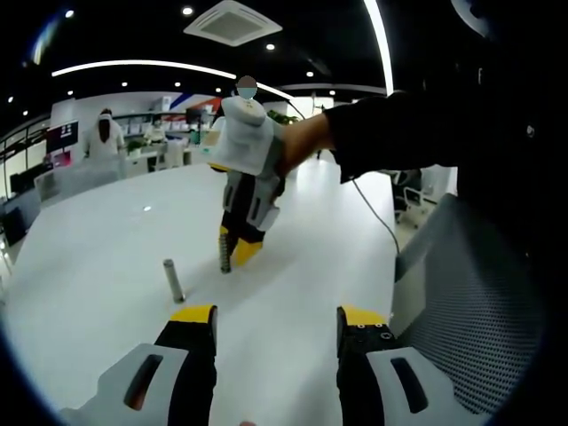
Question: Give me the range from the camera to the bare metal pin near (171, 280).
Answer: Around 172 mm.

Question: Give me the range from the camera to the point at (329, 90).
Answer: Around 3956 mm.

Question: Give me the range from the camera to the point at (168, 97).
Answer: Around 3350 mm.

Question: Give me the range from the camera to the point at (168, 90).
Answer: Around 3262 mm.

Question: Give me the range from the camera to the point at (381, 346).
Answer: Around 61 mm.

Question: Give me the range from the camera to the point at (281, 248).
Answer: Around 325 mm.

